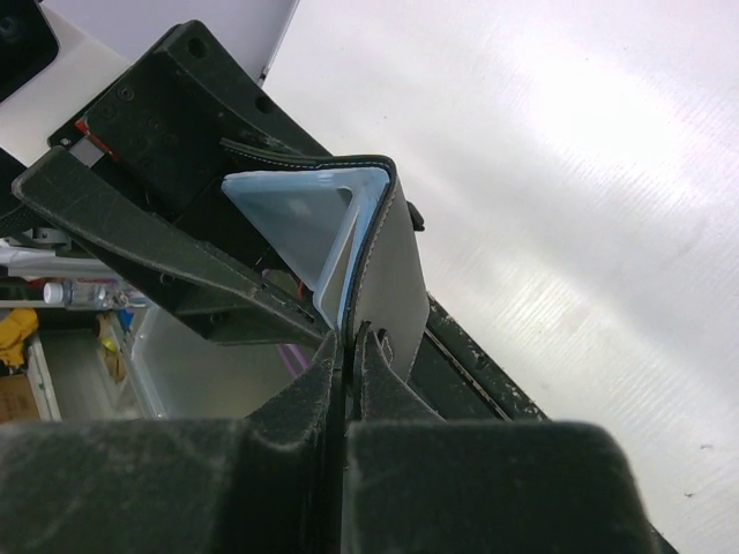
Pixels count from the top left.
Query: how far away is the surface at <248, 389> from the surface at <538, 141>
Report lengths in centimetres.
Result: About 50.1 cm, straight-line.
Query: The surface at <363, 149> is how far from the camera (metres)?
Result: About 0.518 m.
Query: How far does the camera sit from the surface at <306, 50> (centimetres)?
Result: I'd say 58.9 cm.
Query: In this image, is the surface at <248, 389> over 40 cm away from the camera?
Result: Yes
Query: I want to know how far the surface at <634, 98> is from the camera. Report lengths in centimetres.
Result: Maybe 33.5 cm.
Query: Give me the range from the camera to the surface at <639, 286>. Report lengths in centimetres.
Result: I'd say 33.0 cm.
